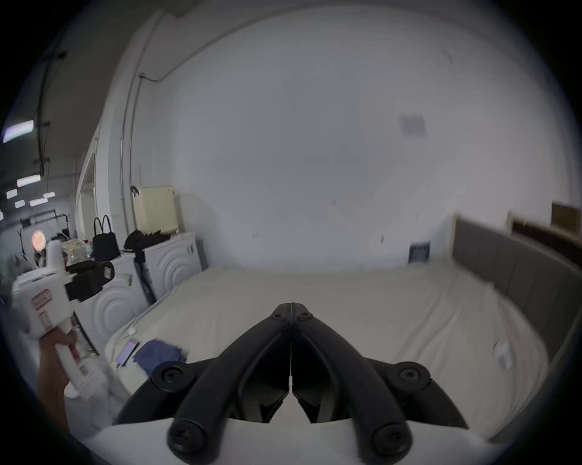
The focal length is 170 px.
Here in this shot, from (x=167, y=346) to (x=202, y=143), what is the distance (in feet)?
5.393

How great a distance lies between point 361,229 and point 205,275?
49.01 inches

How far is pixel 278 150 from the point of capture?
3.948ft

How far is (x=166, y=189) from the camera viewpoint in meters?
1.354

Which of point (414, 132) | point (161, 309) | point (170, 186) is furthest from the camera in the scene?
point (170, 186)

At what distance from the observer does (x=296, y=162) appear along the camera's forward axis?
1190mm

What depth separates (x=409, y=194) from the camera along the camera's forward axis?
101.5cm

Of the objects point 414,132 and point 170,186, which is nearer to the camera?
point 414,132

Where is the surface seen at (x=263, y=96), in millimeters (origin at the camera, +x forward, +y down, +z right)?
(1125, -1135, -226)

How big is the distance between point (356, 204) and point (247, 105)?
1218 mm

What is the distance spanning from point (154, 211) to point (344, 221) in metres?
1.619

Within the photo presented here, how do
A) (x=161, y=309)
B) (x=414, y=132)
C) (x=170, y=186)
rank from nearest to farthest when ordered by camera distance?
(x=161, y=309) → (x=414, y=132) → (x=170, y=186)

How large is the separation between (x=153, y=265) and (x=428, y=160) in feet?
7.053

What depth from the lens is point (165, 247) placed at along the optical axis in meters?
1.121

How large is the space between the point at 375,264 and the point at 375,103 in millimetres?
1214

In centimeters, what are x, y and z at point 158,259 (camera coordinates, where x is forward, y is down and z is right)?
(103.9, 20.6, -100.2)

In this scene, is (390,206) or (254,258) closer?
(390,206)

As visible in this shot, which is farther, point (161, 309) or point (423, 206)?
point (423, 206)

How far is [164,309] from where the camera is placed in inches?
30.40

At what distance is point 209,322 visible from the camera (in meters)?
0.694

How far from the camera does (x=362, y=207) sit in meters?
1.132

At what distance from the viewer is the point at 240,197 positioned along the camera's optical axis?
1376 mm

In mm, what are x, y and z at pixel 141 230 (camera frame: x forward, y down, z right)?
(1179, -17, -1367)
